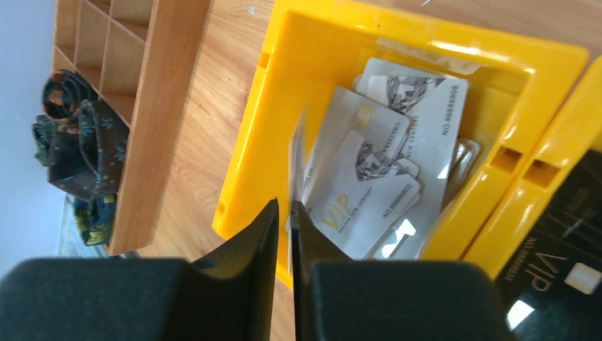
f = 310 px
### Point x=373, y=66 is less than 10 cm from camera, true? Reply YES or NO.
NO

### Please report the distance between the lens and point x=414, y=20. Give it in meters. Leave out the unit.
0.107

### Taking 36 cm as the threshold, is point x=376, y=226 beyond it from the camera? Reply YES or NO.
NO

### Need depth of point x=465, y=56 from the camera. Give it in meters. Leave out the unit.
0.099

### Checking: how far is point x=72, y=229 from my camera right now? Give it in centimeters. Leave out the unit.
58.1

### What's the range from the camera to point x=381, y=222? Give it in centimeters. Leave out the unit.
17.3

